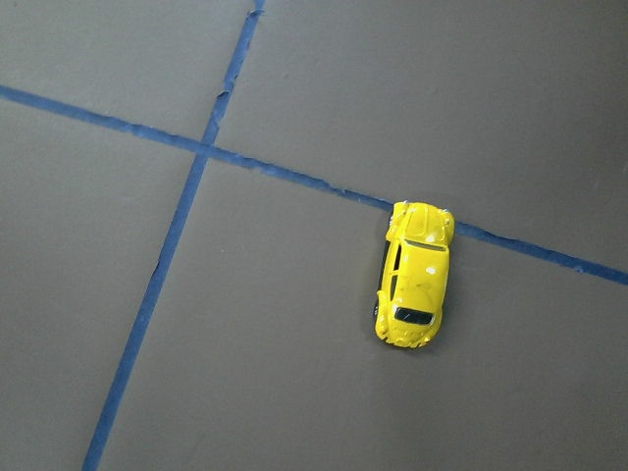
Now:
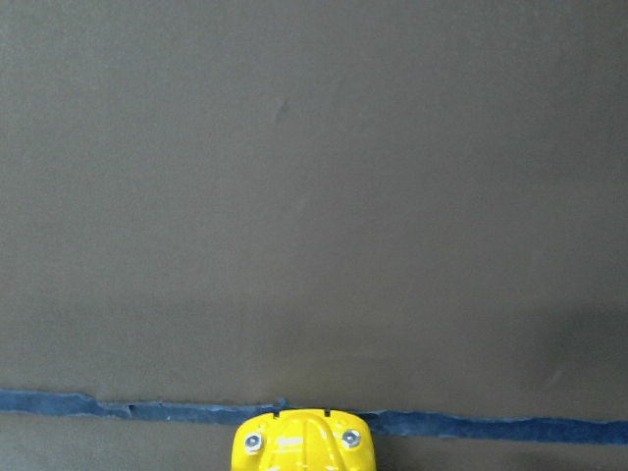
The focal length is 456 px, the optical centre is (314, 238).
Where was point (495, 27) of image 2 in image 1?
[516, 86]
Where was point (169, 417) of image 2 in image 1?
[359, 200]
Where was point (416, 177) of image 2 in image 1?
[481, 129]
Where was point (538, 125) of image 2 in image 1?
[529, 122]
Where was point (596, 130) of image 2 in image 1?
[550, 130]
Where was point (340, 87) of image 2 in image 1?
[457, 91]
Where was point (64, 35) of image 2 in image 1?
[359, 47]
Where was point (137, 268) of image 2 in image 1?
[363, 134]
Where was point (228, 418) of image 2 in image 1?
[385, 206]
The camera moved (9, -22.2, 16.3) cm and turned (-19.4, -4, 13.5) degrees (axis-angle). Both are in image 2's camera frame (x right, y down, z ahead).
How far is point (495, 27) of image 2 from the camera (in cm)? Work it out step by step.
Match in image 1: (516, 86)
Lens distortion: small
Without the rotation = (516, 86) rotated by (19.4, 4, -13.5) degrees = (533, -190)
Shift in y = -190 - 27 = -217 px
Pixels from centre = -190 - 238 = -428 px
Depth = (focal length × move down - pixels from centre × move ahead) / shift = (456 × (-22.2) - (-428) × 16.3) / (-217) = (-10123.2 - (-6976.4)) / (-217) = -3146.8 / (-217) = 14.5 cm
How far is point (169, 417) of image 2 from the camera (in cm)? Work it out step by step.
Match in image 1: (359, 200)
Lens distortion: small
Without the rotation = (359, 200) rotated by (19.4, 4, -13.5) degrees = (367, 19)
Shift in y = 19 - 417 = -398 px
Pixels from centre = 19 - 238 = -219 px
Depth = (focal length × move down - pixels from centre × move ahead) / shift = (456 × (-22.2) - (-219) × 16.3) / (-398) = (-10123.2 - (-3569.7)) / (-398) = -6553.5 / (-398) = 16.5 cm
